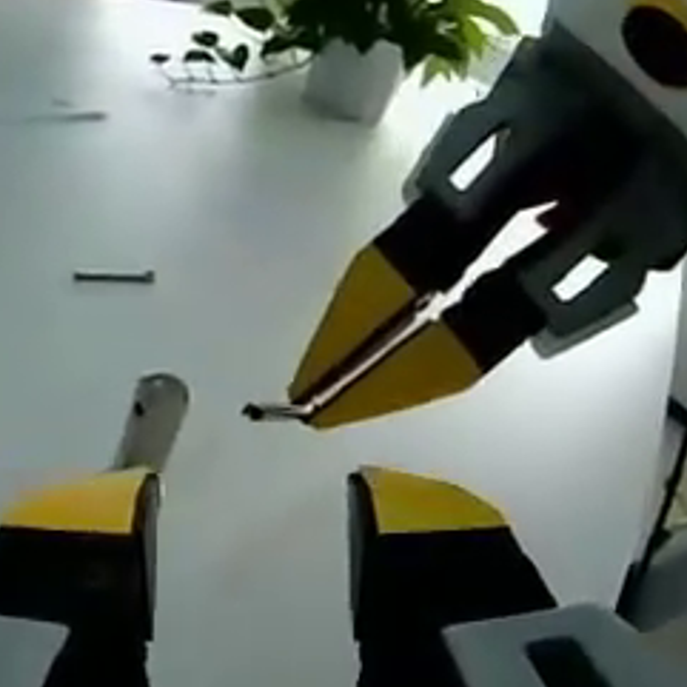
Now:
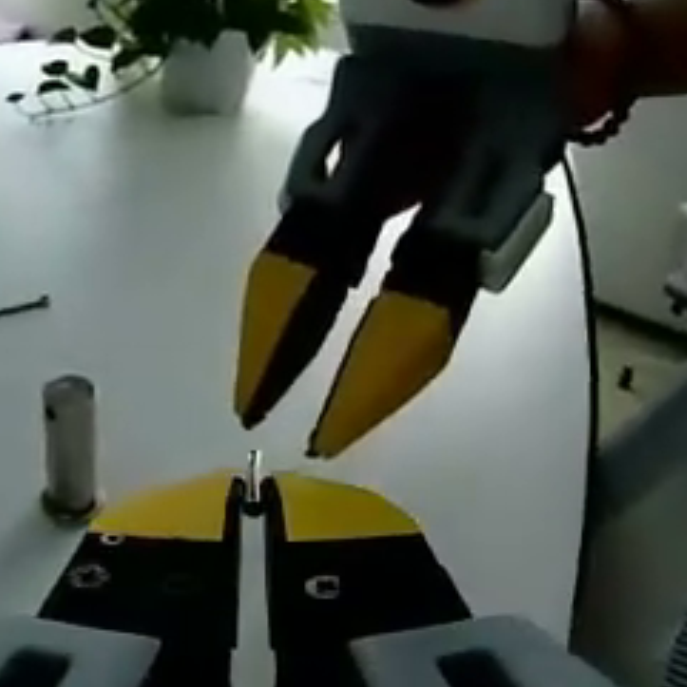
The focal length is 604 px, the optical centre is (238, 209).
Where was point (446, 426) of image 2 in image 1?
[508, 500]
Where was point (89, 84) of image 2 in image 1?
[236, 62]
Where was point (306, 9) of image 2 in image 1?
[464, 38]
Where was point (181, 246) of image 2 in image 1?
[295, 251]
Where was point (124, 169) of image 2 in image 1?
[253, 157]
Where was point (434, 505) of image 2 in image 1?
hidden
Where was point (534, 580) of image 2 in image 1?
hidden
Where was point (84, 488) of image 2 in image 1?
hidden
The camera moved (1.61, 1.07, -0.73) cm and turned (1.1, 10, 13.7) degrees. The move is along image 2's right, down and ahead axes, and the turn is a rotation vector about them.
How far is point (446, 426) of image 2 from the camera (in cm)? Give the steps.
Match in image 1: (508, 500)
Lens distortion: too large to triangulate
Estimated depth ≈ 31.1 cm
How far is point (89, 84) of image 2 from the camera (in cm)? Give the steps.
Match in image 1: (236, 62)
Lens distortion: small
With the camera's turn undone = (236, 62) rotated by (-1.1, -10, -13.7) degrees = (96, 89)
Disparity in x = 96 - 89 = 7 px, too small to triangulate
Estimated depth ≈ 72.9 cm
